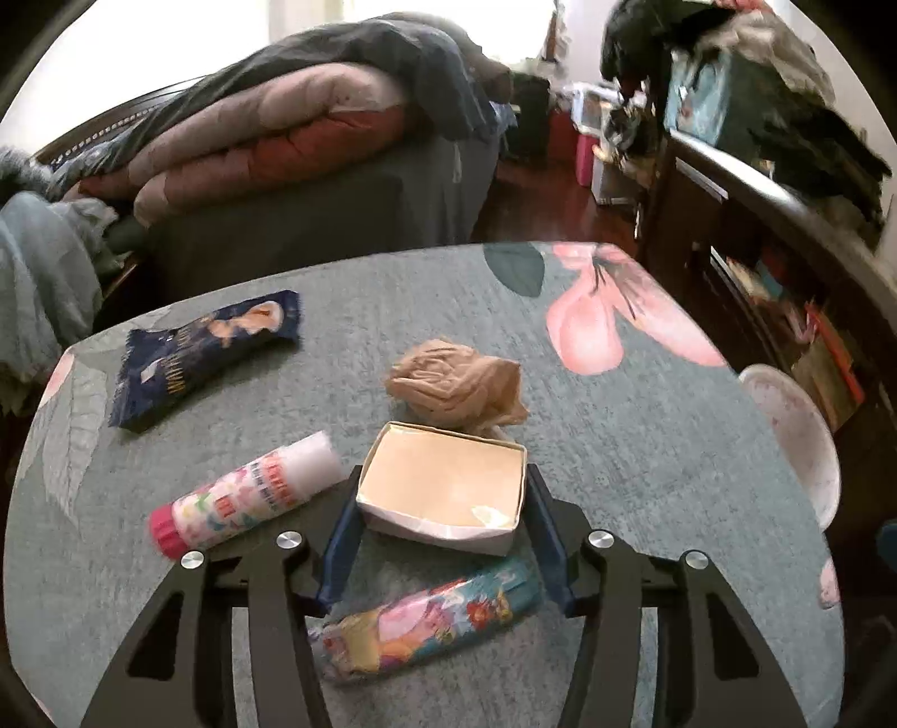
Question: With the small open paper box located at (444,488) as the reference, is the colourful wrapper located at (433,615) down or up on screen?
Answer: down

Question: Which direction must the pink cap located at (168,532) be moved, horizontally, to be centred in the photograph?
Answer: right

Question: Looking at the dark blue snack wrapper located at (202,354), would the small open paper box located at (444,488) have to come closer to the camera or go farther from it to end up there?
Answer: farther

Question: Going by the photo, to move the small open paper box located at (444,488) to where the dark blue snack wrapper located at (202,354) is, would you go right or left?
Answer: left

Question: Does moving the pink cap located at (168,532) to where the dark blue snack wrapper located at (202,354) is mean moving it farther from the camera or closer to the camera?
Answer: farther

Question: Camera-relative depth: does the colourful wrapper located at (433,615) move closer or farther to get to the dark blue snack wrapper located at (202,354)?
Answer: farther

